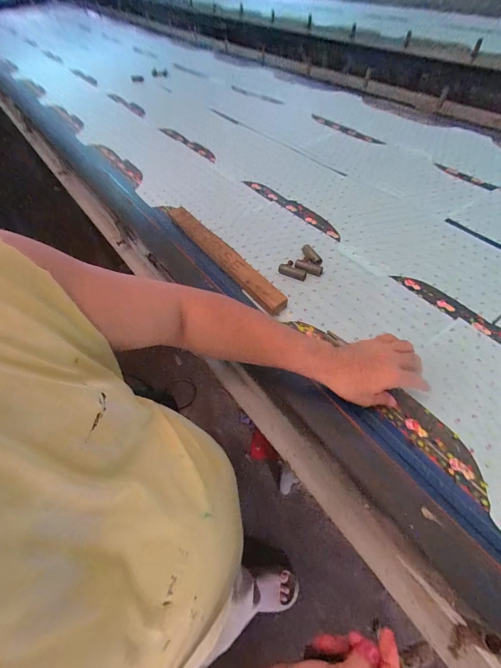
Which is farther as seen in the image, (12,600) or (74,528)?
(74,528)

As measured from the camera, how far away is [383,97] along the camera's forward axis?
4.101ft

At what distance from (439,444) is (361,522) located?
169 millimetres

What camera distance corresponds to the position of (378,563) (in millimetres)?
392

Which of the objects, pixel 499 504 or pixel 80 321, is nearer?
pixel 80 321

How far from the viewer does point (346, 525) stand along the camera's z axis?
0.418m

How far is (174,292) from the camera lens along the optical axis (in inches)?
16.19

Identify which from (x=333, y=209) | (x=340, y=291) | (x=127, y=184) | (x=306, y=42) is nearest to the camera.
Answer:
(x=340, y=291)

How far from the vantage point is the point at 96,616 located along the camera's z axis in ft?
0.719

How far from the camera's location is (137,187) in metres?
0.940

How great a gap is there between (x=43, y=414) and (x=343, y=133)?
3.962ft

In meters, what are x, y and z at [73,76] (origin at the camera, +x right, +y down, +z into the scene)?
(-0.954, -1.388, 1.626)

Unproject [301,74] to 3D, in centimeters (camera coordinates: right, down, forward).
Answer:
(23.9, -122.9, 142.8)

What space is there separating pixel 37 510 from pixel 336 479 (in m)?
0.390

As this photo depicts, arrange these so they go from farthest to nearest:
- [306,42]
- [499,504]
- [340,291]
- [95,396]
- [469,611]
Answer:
[306,42] → [340,291] → [499,504] → [469,611] → [95,396]

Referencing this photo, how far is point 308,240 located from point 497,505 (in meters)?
0.601

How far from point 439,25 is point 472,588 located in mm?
2058

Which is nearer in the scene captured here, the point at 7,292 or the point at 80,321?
the point at 7,292

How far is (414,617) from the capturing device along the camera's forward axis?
360mm

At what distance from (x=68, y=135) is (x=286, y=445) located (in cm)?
140.9

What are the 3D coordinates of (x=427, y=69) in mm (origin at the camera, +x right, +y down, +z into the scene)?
(866, -1295, 1479)

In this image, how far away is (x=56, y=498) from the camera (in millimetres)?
216

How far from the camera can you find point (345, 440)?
0.489 meters
